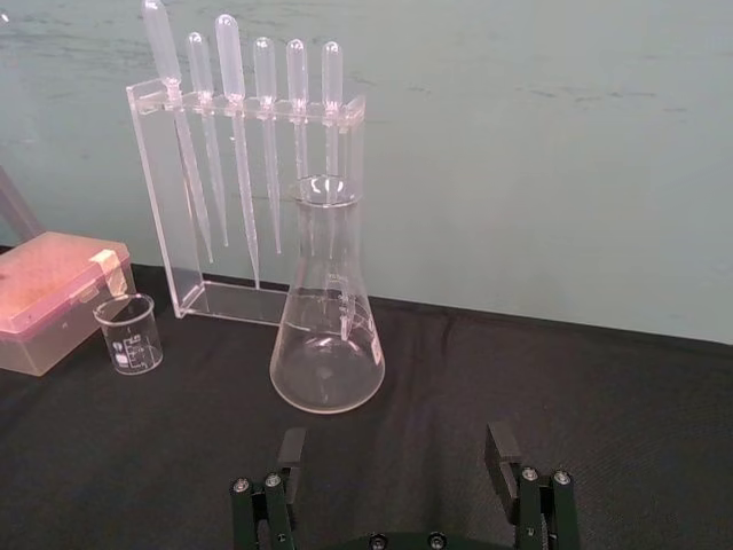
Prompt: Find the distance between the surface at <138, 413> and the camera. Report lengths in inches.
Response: The estimated depth of the surface at <138, 413> from the camera is 12.2 in.

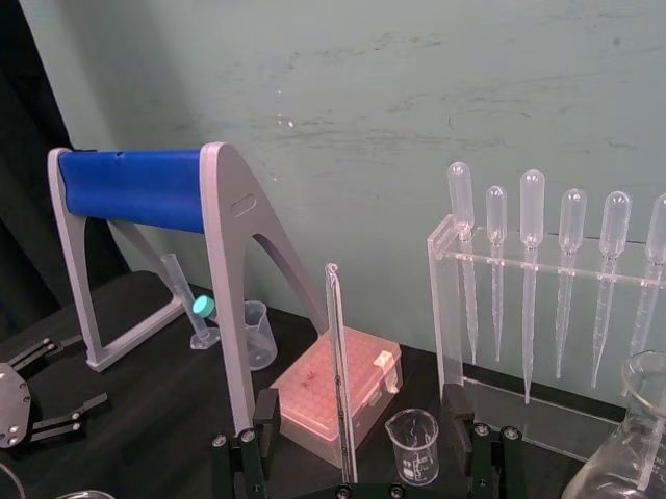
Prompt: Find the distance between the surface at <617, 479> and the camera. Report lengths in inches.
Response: The estimated depth of the surface at <617, 479> from the camera is 9.7 in.

